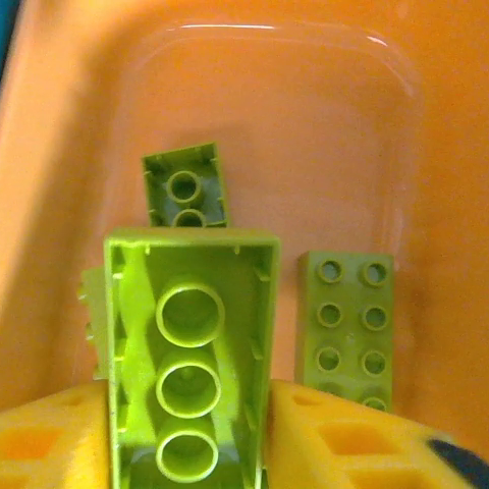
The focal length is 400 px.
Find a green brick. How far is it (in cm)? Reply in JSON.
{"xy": [192, 292], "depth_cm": 8.5}
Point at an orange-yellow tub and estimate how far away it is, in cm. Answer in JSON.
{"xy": [357, 117], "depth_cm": 17.3}
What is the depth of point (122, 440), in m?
0.088
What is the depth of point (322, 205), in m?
0.171
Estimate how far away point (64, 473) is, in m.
0.060
